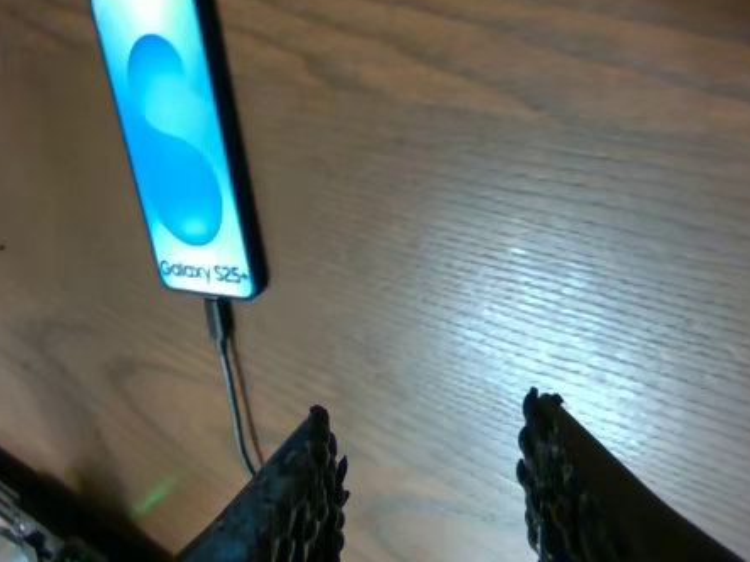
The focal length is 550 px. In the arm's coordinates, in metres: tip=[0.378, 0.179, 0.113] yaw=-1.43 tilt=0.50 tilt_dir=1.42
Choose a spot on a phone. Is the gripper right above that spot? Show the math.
Phone: pixel (158, 27)
Where the gripper would land: (570, 264)
Error right in the image: about -0.188 m
Error up in the image: about 0.089 m
Image right, in the arm's axes = (cos(yaw), sin(yaw)) = (cos(-1.43), sin(-1.43)) = (0.140, -0.990)
Image up, in the arm's axes = (-sin(yaw), cos(yaw)) = (0.990, 0.140)
Move = error right * image right + error up * image up = -0.188 * (0.140, -0.990) + 0.089 * (0.990, 0.140) = (0.062, 0.199) m
Target = tip + move = (0.378, 0.179) + (0.062, 0.199) = (0.440, 0.378) m
Distance to move = sqrt(0.062^2 + 0.199^2) = 0.208 m
Lined up (within 0.02 m)? 0.208 >= 0.02, so no
